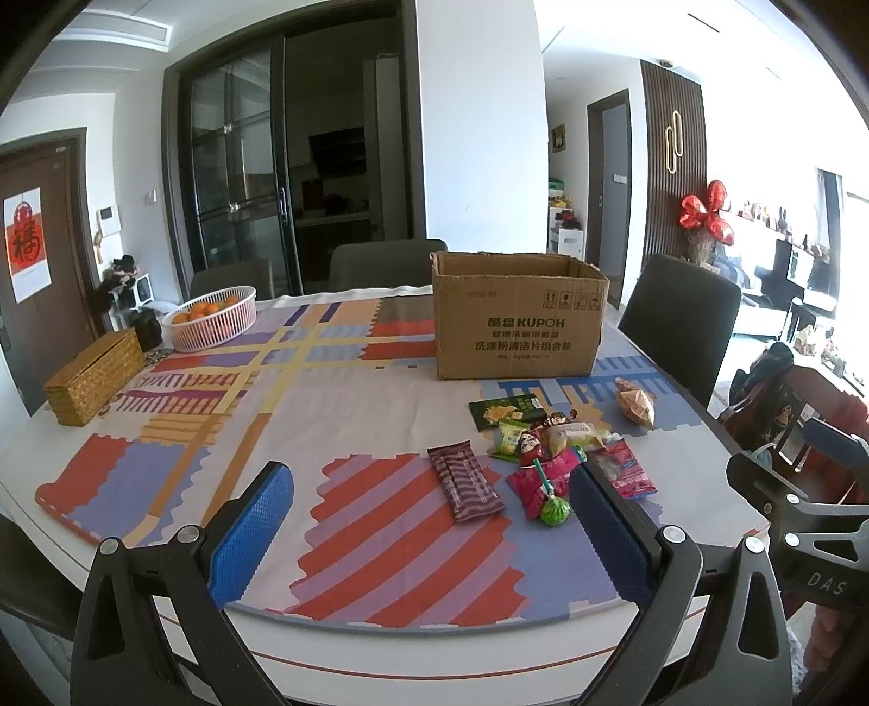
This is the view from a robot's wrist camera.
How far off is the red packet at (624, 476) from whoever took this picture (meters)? Roughly 0.274 m.
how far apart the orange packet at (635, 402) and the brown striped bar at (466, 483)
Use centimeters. Roughly 22.8 cm.
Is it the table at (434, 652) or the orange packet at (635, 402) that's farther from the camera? The orange packet.
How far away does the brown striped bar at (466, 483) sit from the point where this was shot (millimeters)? Roughly 298 mm.
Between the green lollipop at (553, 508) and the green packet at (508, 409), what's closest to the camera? The green lollipop.
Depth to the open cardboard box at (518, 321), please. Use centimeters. Roughly 41.3 cm.
